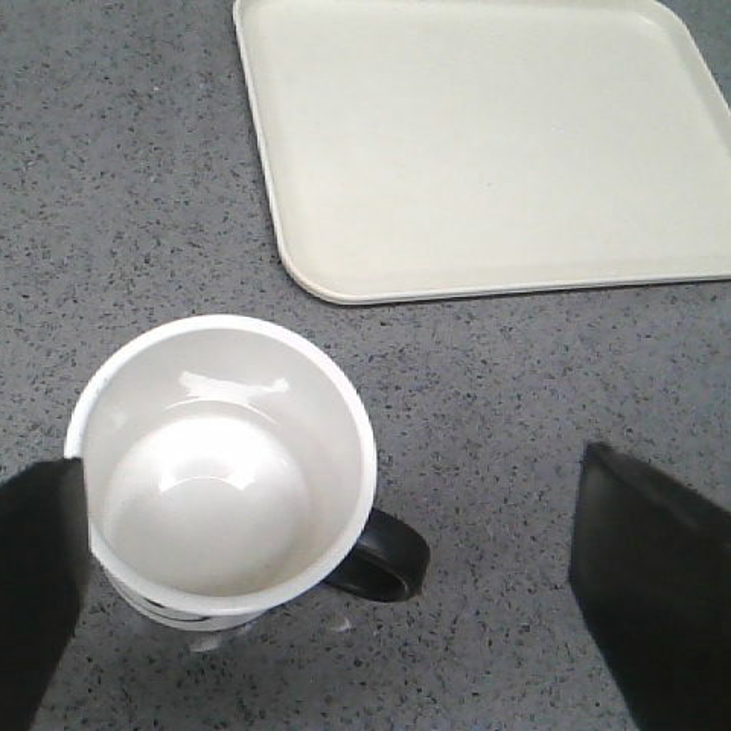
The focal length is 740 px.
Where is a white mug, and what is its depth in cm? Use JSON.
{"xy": [221, 434], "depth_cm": 30.6}
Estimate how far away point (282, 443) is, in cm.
29.6
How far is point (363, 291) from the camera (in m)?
0.367
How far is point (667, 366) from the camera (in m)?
0.387
